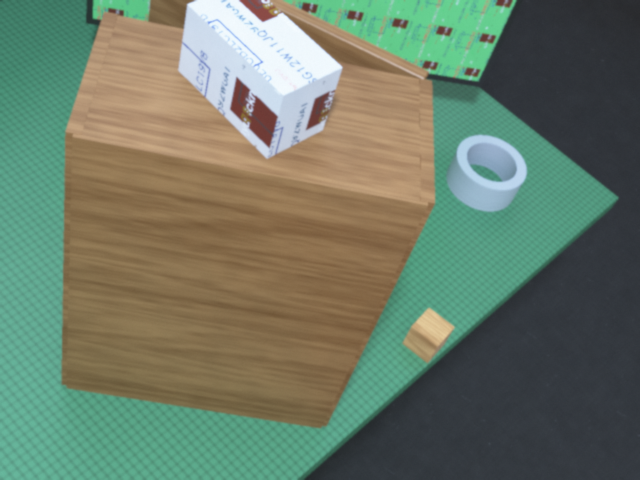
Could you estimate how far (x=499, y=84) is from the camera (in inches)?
99.03

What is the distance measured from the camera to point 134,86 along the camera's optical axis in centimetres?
79.6

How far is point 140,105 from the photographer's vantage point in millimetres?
784

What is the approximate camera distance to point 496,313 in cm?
203.7

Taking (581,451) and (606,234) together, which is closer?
(581,451)

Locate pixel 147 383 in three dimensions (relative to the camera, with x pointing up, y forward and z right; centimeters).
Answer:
(-15.7, 104.0, -18.9)

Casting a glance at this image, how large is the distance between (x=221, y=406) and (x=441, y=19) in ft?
2.004

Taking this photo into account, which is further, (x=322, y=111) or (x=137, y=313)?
(x=137, y=313)

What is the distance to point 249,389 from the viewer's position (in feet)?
3.404

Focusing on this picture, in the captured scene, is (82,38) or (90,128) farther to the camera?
(82,38)

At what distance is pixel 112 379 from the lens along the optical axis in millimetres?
1038

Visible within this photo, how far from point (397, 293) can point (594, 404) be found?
88.3cm

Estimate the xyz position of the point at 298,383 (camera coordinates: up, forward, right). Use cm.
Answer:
(-15.5, 102.1, -2.3)

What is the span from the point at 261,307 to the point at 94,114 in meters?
0.256

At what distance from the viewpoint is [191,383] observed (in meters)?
1.035

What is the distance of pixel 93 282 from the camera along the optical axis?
89.8cm

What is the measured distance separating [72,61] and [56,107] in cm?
9.7

